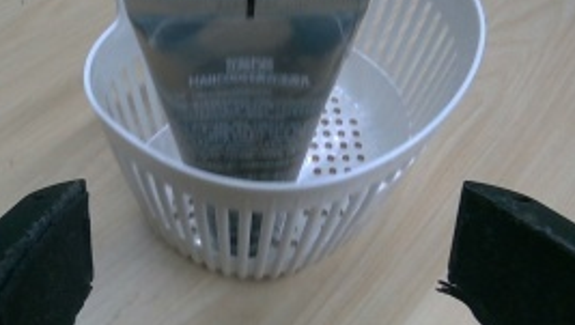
Query: Please report the distance between the lens and the tube at x=248, y=78.
Result: 13.6 centimetres
Query: Which is nearer to us in this shot, the basket at x=421, y=13 or point x=545, y=7?
Result: The basket at x=421, y=13
Query: What's the distance to point x=405, y=5 from the camera position?
Result: 23.3 centimetres
Query: The tube at x=248, y=78 from point x=545, y=95, distance?
Result: 24.9 centimetres
